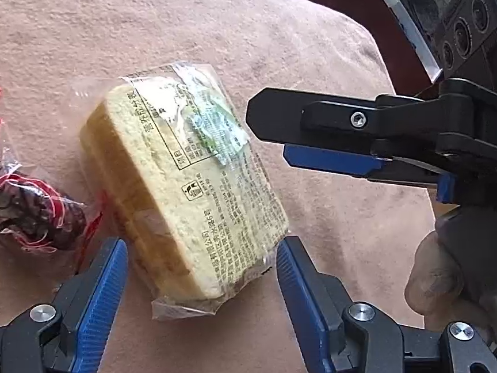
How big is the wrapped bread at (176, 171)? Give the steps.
Physical size ≈ 10.6 cm
Endpoints: (132, 75), (234, 296)
Size in the image = √((234 - 132)² + (296 - 75)²) = 243 px
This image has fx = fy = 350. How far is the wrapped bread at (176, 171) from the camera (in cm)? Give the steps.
Distance from the camera = focal length × physical size / size in the image = 350 × 10.6 / 243 = 15.3 cm
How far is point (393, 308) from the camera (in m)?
0.249
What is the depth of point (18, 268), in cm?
13.4
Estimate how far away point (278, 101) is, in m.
0.124
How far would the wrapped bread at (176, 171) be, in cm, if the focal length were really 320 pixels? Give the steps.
Distance from the camera = focal length × physical size / size in the image = 320 × 10.6 / 243 = 14.0 cm
